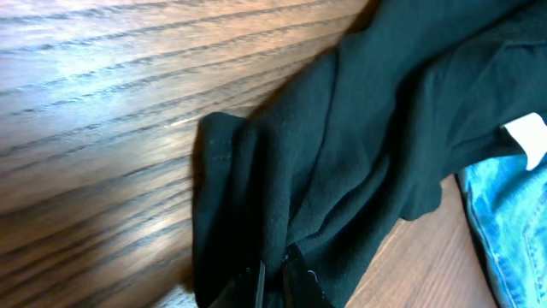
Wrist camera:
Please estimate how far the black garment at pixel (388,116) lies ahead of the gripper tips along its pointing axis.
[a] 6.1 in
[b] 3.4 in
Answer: b
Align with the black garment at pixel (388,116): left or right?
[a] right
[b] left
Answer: a
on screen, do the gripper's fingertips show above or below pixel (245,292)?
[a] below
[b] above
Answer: b
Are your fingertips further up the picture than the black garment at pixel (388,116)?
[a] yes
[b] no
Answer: b
